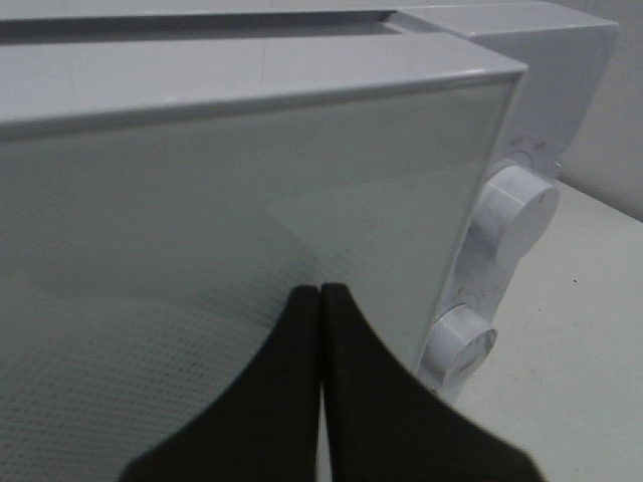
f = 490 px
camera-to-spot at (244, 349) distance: 13 cm
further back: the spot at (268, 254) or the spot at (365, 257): The spot at (365, 257)
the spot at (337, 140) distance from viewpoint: 11 cm
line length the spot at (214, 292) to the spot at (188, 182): 3 cm
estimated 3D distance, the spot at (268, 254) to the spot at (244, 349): 3 cm
